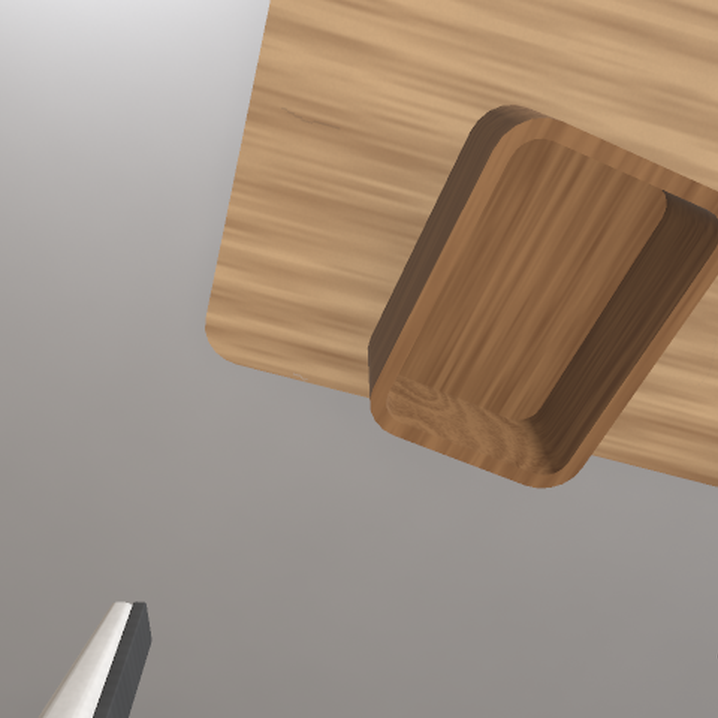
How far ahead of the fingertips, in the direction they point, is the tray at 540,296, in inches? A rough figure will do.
About 5 inches, forward only.
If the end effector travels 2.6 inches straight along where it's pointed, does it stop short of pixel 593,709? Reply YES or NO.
YES.
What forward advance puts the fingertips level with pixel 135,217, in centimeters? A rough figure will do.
13 centimeters more.
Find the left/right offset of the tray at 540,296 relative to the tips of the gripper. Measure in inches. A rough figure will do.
Approximately 2 inches to the right.
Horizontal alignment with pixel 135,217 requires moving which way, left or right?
Pretty sure it's left.
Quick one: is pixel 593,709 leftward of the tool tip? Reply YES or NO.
NO.
